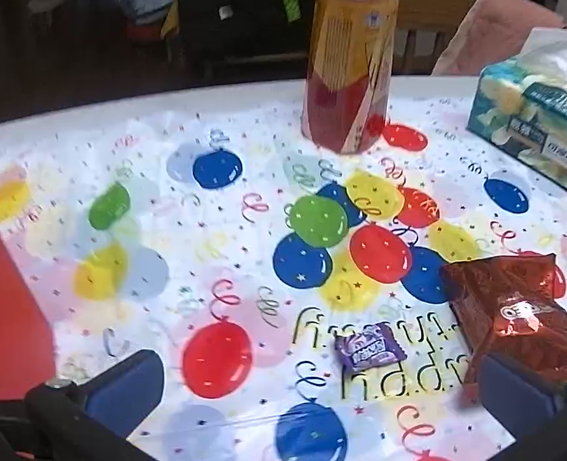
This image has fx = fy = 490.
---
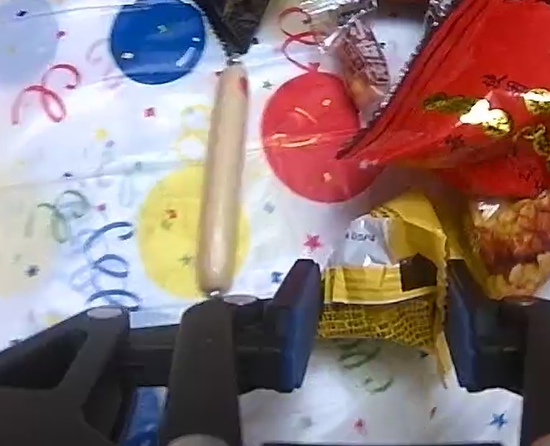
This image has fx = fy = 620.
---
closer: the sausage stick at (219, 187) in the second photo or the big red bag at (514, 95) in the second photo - The big red bag
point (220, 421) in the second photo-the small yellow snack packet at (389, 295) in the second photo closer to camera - Point (220, 421) in the second photo
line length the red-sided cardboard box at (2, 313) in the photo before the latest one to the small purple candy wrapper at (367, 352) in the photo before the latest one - 0.193 metres
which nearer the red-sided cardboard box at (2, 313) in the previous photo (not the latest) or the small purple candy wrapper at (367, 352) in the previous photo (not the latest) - The red-sided cardboard box
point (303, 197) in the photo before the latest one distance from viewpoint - 0.367 metres
